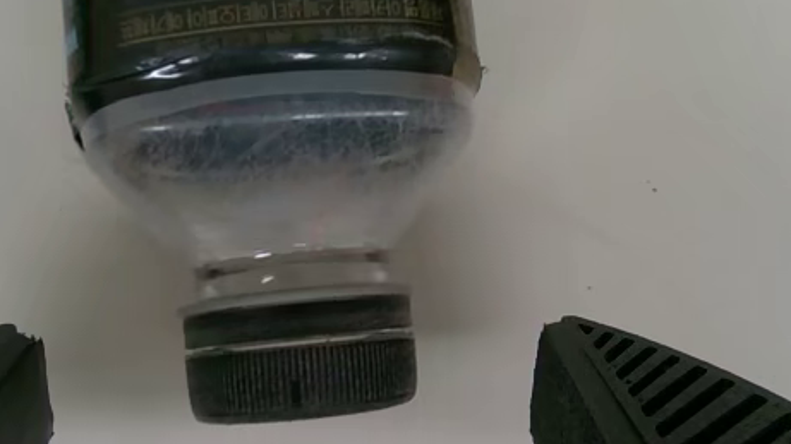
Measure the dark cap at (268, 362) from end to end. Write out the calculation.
Real size ≈ 3.9 cm
Edge pixels: (187, 370), (414, 350)
Apparent size = √((414 − 187)² + (370 − 350)²) = 228 px
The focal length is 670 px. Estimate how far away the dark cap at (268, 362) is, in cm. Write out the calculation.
Distance from the camera = focal length × real size / apparent size = 670 × 3.9 / 228 = 11.5 cm
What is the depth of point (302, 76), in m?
0.10
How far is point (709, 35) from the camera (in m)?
0.17
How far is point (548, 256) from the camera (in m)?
0.16
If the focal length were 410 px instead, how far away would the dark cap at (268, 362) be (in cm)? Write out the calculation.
Distance from the camera = focal length × real size / apparent size = 410 × 3.9 / 228 = 7.0 cm
